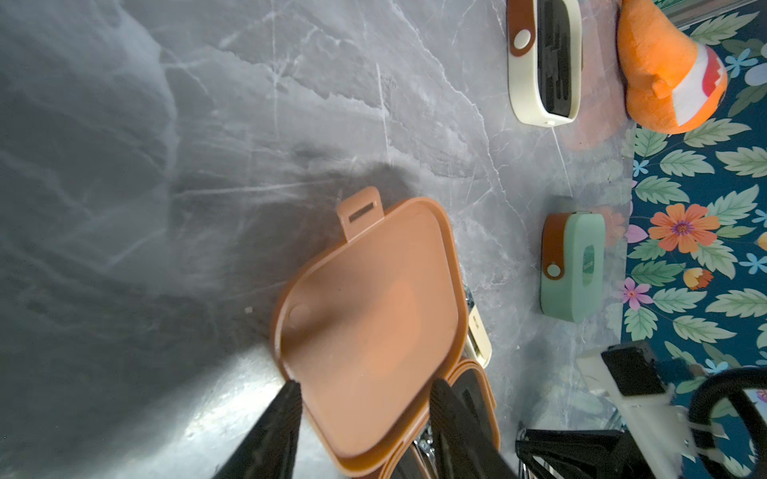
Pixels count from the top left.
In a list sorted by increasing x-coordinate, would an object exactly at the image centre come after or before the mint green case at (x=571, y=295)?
before
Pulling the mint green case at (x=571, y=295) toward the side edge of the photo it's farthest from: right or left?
left
